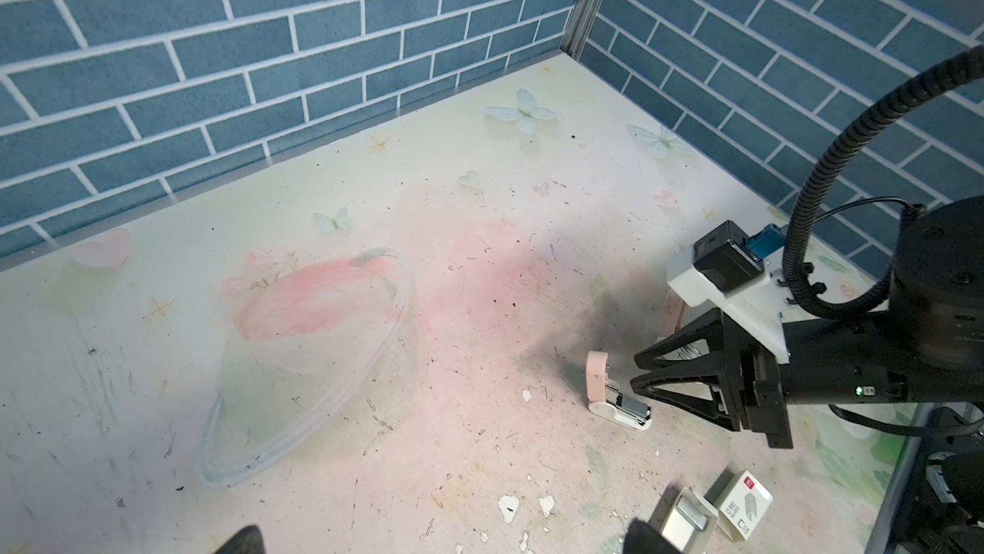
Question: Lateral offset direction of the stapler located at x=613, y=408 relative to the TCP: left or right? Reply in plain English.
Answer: The stapler located at x=613, y=408 lies to the gripper's right.

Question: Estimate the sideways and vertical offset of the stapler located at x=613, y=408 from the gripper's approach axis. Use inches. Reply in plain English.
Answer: The in-plane displacement from the gripper axis to the stapler located at x=613, y=408 amounts to 6.6 inches to the right and 5.3 inches down.

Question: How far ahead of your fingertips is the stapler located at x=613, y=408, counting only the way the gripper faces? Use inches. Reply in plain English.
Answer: Depth-wise, along the approach, the stapler located at x=613, y=408 lies in front of the fingers by 8.5 inches.

